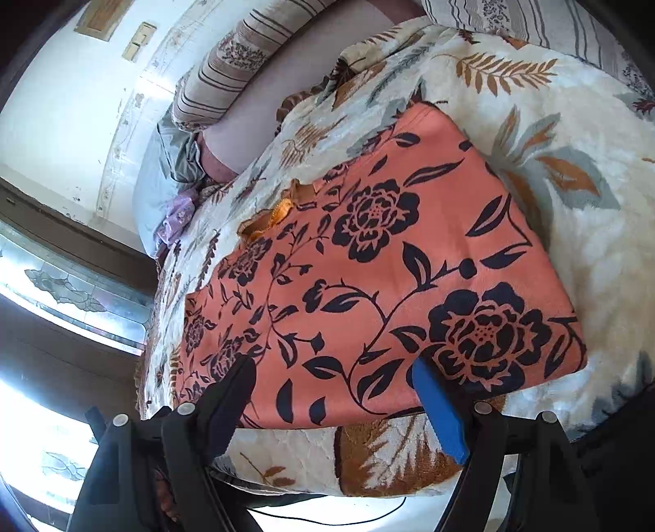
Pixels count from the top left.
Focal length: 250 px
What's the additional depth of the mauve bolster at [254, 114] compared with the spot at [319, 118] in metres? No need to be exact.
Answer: 0.11
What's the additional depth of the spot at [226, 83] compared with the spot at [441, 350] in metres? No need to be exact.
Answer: 0.29
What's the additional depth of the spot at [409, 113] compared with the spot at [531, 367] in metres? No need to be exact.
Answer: 0.10
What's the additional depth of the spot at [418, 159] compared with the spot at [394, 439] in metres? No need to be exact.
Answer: 0.03
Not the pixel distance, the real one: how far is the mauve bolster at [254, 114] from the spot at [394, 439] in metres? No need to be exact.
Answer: 0.71
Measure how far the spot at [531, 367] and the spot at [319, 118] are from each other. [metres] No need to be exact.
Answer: 0.50
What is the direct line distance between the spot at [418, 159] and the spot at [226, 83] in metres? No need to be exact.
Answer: 0.55
